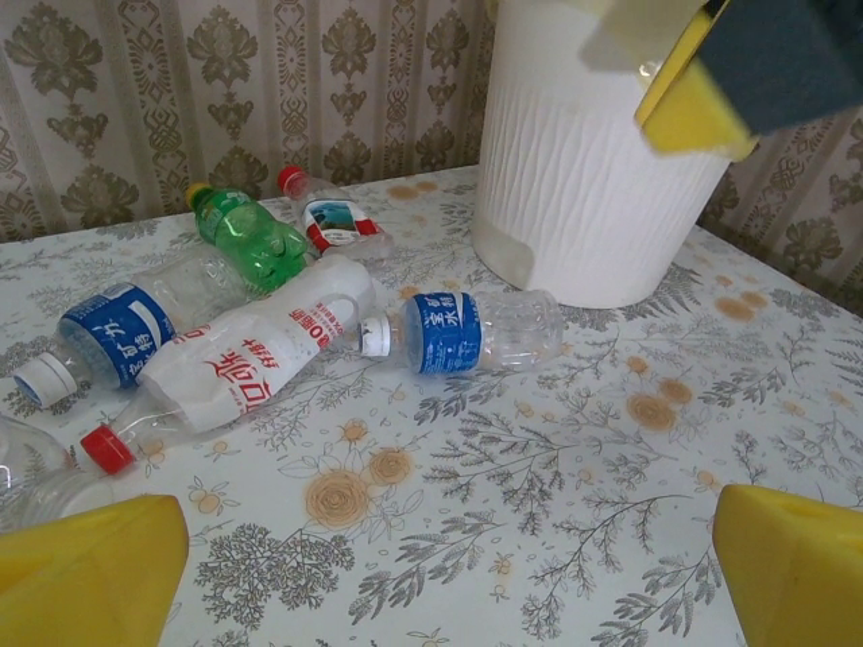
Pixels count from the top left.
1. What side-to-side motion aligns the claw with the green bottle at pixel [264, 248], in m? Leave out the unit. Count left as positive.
0.152
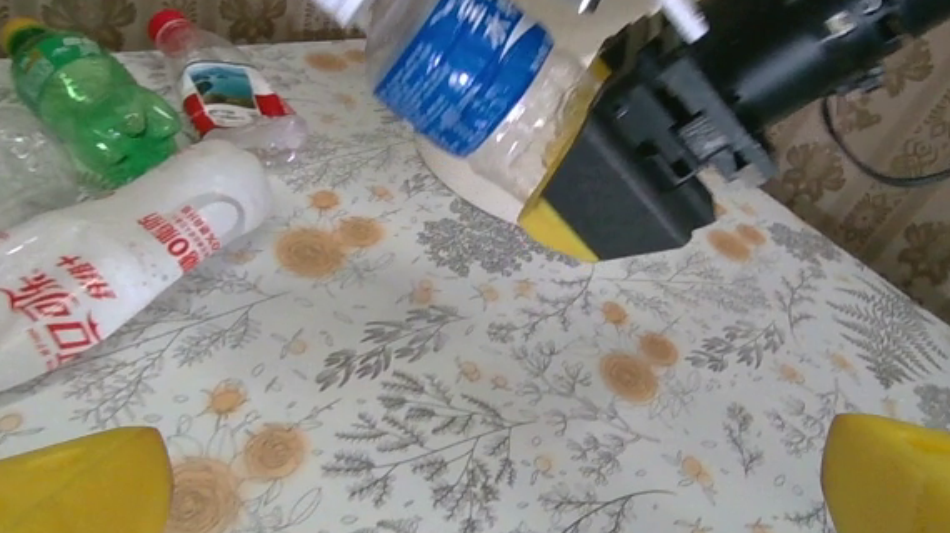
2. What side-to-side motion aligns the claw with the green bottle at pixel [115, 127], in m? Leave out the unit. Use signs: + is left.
0.221
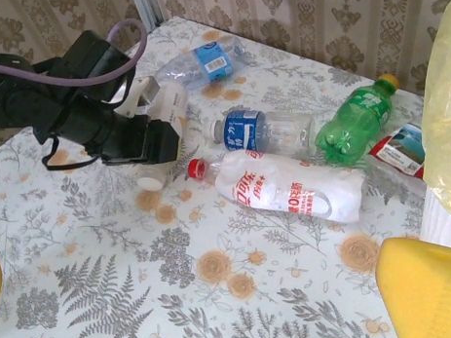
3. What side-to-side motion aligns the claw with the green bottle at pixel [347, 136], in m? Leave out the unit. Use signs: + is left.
-0.212
